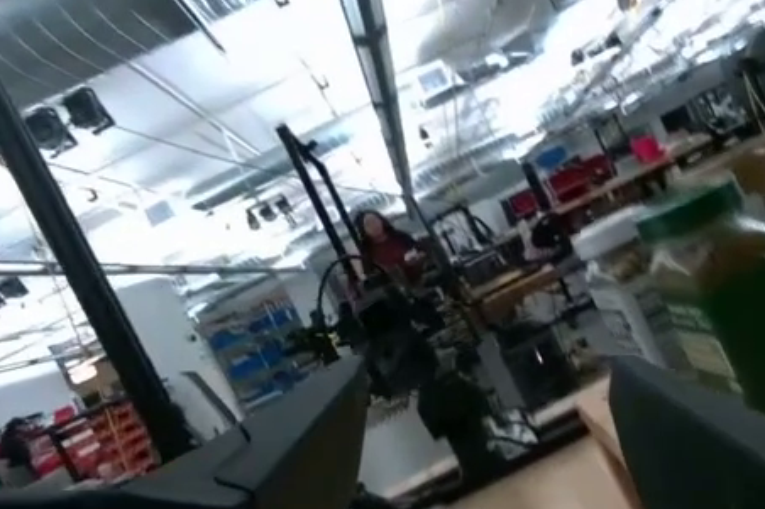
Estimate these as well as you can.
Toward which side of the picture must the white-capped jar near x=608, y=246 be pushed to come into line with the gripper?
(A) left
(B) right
A
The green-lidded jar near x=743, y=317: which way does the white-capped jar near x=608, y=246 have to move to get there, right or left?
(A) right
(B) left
A
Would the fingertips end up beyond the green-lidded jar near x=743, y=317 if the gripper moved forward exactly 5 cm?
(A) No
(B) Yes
A
